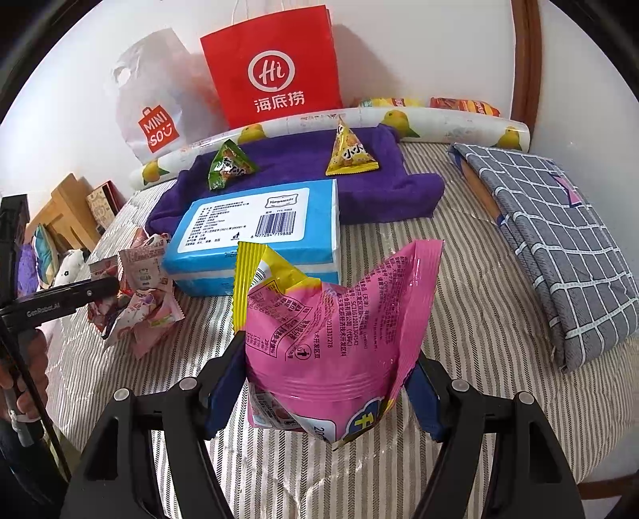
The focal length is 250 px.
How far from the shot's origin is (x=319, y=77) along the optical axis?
1.087ft

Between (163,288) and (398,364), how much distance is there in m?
0.217

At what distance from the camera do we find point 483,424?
5.1 centimetres

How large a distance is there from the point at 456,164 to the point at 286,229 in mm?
300

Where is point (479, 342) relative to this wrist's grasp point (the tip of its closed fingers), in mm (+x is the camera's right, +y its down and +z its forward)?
(122, 20, 32)

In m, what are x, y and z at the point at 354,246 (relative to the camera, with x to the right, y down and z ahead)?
(0.029, -0.024, 0.241)

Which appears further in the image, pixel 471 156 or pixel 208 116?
pixel 208 116

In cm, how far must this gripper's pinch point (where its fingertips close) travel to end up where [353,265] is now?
10.9

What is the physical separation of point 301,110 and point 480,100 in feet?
1.480

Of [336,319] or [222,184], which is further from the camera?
[222,184]

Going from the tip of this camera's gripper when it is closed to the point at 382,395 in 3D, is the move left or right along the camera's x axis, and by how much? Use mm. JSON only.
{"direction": "right", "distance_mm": 22}

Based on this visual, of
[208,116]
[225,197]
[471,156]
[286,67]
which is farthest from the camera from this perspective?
[208,116]

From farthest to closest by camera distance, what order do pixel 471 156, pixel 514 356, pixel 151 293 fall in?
1. pixel 471 156
2. pixel 151 293
3. pixel 514 356

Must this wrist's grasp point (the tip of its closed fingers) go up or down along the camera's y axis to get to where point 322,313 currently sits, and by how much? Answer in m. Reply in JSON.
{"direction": "up", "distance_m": 0.020}

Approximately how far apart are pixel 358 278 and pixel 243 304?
0.398 ft

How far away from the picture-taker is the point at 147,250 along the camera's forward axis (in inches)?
7.71

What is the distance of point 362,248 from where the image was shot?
238 mm

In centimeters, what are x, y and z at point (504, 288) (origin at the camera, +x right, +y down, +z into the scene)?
(17.0, 1.7, 18.7)

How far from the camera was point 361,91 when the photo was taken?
1.448ft

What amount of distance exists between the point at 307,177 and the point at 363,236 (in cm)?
14.4

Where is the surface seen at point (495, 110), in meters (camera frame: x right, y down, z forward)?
(0.394, -0.371, 0.369)

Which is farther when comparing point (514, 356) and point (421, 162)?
point (421, 162)

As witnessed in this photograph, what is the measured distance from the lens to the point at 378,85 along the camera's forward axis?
42.7 centimetres

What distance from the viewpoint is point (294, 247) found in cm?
16.9

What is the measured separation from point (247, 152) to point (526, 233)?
1.405ft

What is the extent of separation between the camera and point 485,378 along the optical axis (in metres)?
0.144

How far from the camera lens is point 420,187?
22.4cm
